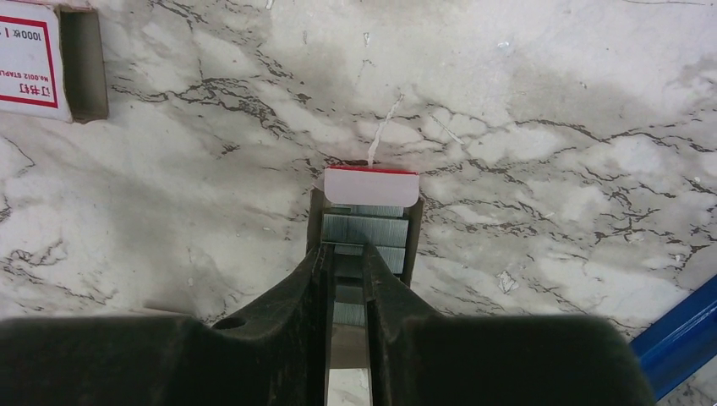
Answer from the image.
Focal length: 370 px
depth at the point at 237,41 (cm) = 13.1
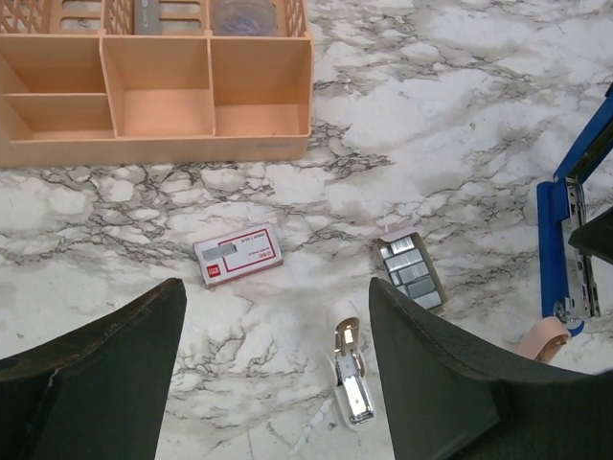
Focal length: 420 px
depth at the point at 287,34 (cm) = 39.7
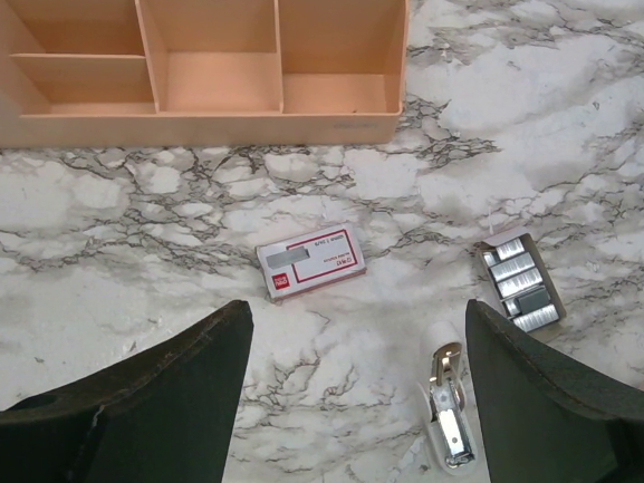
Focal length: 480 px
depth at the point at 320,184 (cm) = 36.2
